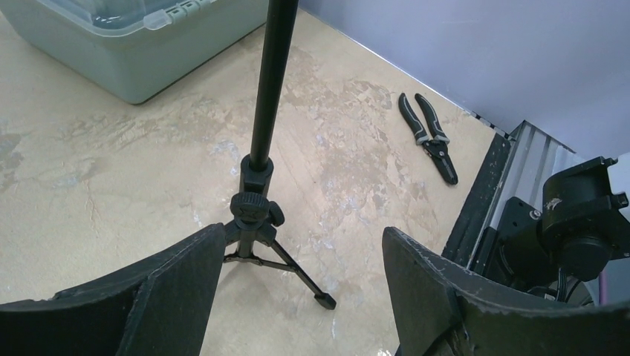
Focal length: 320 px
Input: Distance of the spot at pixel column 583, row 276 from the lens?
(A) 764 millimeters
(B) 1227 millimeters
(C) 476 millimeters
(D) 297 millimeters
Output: D
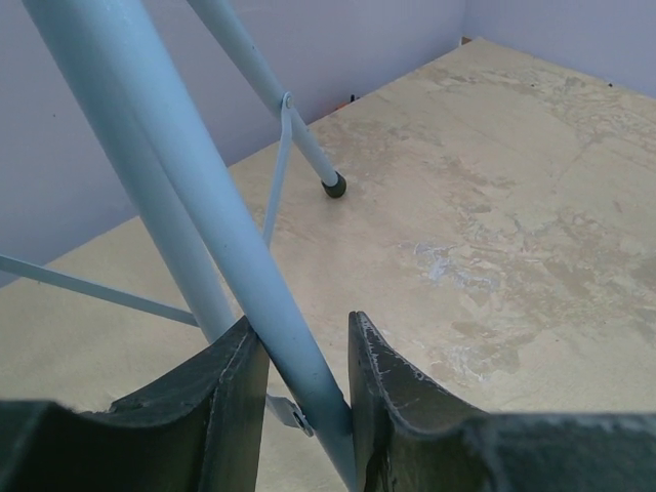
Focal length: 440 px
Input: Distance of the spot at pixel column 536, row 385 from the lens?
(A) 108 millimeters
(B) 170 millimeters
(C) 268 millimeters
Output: C
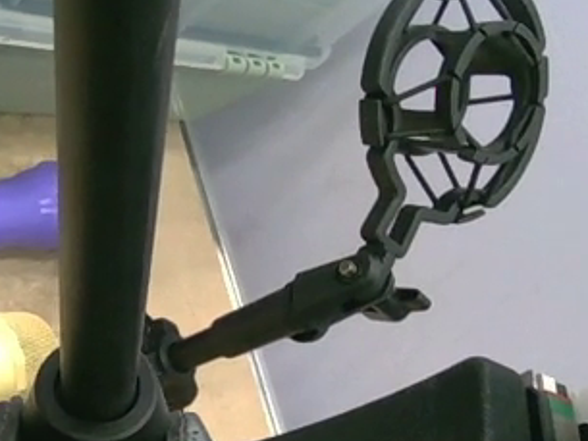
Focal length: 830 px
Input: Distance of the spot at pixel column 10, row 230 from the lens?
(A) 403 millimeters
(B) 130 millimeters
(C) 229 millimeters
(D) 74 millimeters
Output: A
